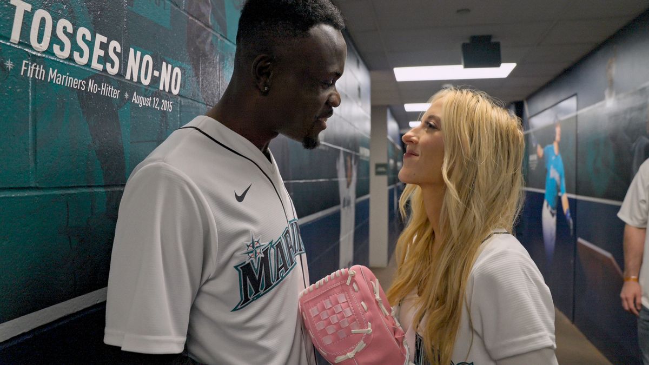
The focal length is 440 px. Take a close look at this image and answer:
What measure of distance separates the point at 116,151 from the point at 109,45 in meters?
0.25

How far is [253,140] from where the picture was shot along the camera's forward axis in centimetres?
116

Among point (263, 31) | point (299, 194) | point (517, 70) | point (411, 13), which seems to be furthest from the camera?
point (517, 70)

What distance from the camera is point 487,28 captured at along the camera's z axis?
12.2ft

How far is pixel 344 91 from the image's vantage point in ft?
12.3

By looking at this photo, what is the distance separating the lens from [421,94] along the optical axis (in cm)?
695

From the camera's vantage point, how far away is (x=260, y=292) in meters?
1.00

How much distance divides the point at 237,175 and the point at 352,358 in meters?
0.58

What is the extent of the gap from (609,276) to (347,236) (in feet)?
7.50

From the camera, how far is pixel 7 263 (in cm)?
81

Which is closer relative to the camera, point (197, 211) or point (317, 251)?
point (197, 211)

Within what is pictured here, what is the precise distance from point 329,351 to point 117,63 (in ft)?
2.95

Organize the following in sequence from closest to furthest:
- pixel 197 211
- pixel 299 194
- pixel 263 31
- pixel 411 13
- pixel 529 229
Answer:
pixel 197 211 < pixel 263 31 < pixel 299 194 < pixel 411 13 < pixel 529 229

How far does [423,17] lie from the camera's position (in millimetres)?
3428

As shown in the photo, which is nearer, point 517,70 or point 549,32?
point 549,32

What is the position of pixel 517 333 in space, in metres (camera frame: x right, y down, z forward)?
(0.45, 0.35, 1.04)

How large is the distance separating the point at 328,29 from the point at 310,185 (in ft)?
5.66

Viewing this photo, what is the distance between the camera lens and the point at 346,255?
14.1ft

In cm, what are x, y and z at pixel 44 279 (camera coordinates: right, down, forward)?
(-56, 19, 90)

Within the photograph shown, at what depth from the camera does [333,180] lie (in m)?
3.55

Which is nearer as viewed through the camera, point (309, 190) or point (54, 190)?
point (54, 190)

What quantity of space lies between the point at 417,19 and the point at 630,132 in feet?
6.18

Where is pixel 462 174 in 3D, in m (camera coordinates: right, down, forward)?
(0.40, -0.02, 1.30)
